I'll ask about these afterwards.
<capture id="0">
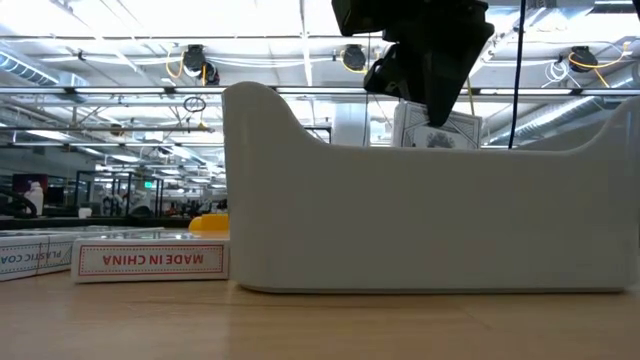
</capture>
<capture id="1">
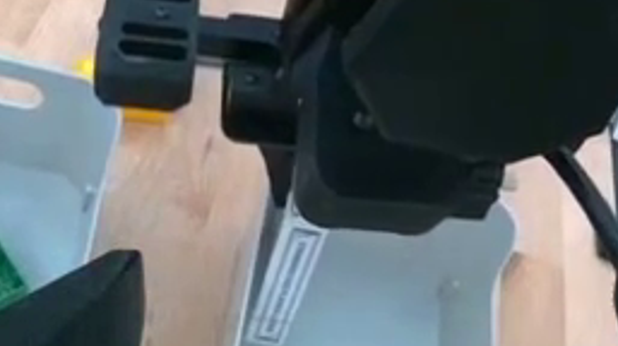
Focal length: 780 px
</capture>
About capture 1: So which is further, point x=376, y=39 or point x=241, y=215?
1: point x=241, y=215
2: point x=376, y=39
1
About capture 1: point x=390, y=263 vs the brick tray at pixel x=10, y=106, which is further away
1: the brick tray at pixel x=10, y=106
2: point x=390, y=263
2
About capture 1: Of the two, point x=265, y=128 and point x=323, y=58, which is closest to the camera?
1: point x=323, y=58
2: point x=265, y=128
1
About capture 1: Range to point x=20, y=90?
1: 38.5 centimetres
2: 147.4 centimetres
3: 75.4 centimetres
1
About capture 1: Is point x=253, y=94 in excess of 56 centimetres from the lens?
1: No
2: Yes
1
